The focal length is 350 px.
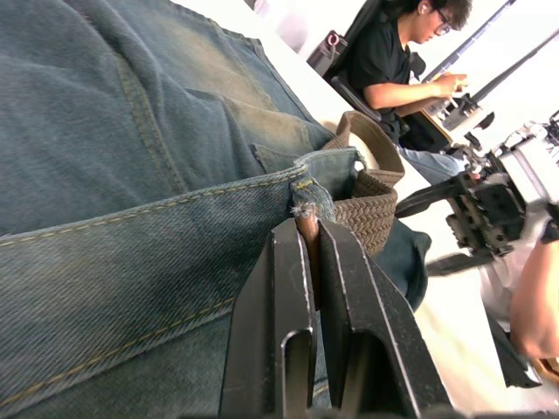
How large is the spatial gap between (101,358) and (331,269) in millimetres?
68

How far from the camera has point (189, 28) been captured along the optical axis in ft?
1.075

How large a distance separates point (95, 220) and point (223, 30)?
13.54 inches

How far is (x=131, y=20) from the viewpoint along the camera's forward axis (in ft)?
0.818

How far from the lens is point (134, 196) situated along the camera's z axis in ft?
0.482

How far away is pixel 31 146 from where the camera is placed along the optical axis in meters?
0.136

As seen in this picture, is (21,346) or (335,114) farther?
(335,114)

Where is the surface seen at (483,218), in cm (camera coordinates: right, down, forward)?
(15.6, 0.6, 26.3)

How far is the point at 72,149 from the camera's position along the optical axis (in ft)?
0.481

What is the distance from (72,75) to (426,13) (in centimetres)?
145.8

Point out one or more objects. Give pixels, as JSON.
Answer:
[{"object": "seated person", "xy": [392, 60]}]

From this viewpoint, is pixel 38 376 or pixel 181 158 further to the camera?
pixel 181 158

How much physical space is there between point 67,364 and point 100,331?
0.40 inches

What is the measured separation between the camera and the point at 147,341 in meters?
0.100

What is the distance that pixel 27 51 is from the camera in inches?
6.52

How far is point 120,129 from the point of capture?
0.565 ft

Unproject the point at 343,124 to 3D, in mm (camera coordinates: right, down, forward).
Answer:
(70, -95, 380)

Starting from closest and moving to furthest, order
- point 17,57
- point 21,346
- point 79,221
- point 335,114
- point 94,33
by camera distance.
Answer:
point 21,346 → point 79,221 → point 17,57 → point 94,33 → point 335,114
